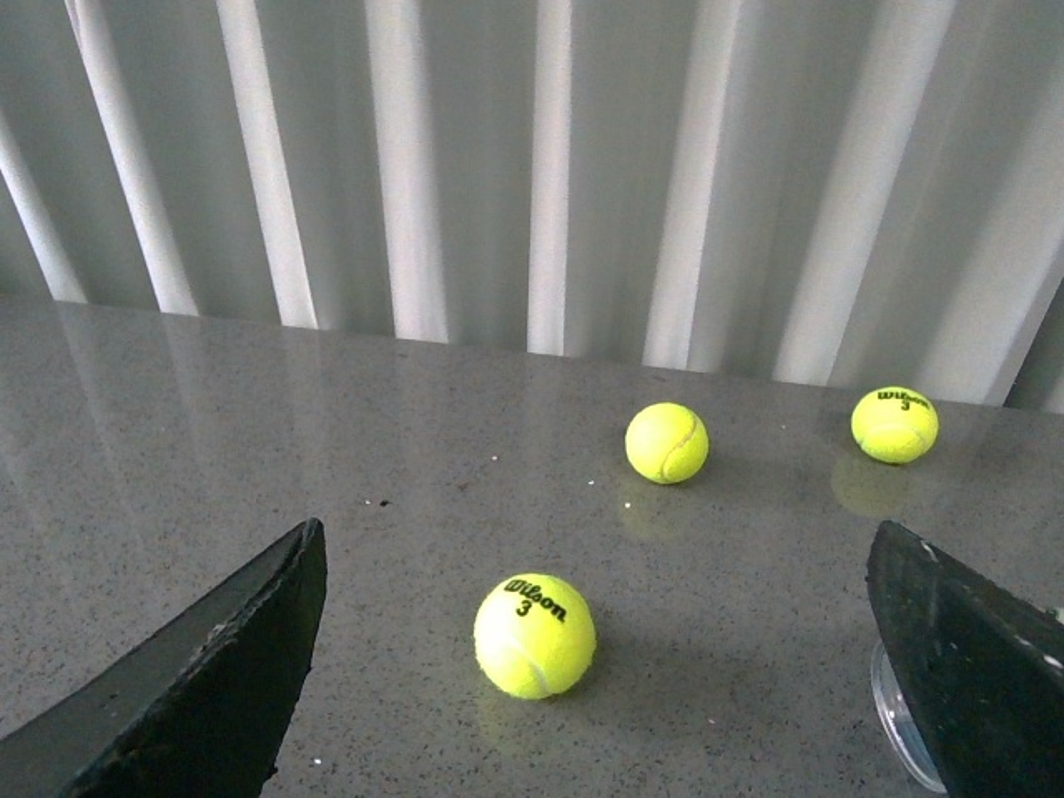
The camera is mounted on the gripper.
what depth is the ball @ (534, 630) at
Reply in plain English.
From the viewpoint of this photo, the ball @ (534, 630) is 35.4 centimetres away.
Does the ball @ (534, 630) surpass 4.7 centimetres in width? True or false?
true
